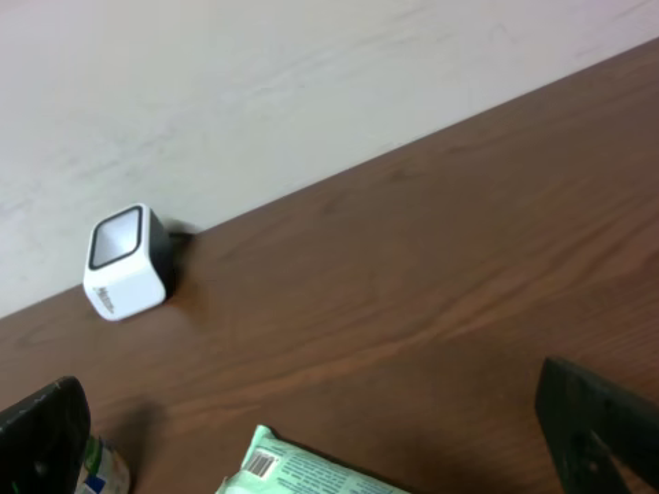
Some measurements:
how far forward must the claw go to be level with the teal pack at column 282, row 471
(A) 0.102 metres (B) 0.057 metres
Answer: (A) 0.102 metres
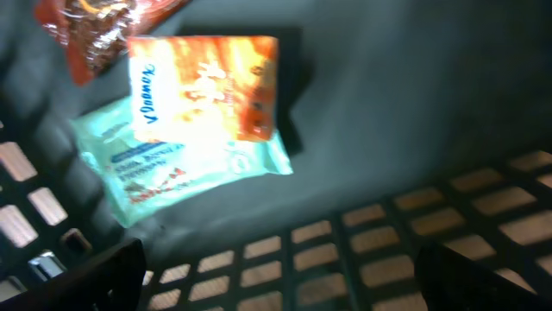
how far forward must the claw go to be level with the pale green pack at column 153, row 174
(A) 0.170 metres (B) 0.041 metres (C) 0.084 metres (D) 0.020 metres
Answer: (C) 0.084 metres
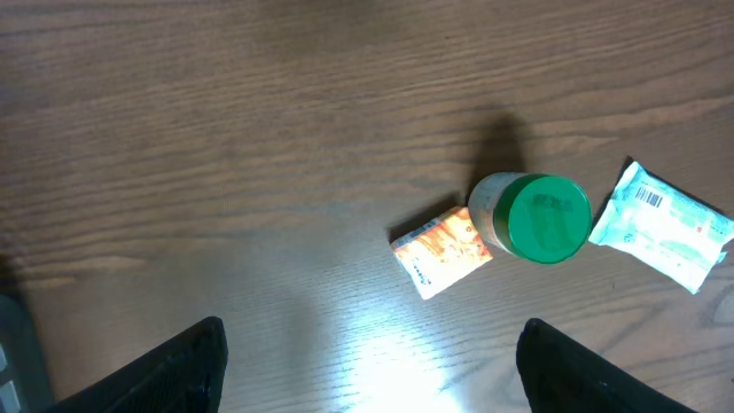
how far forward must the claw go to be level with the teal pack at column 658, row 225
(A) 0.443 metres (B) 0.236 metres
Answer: (B) 0.236 metres
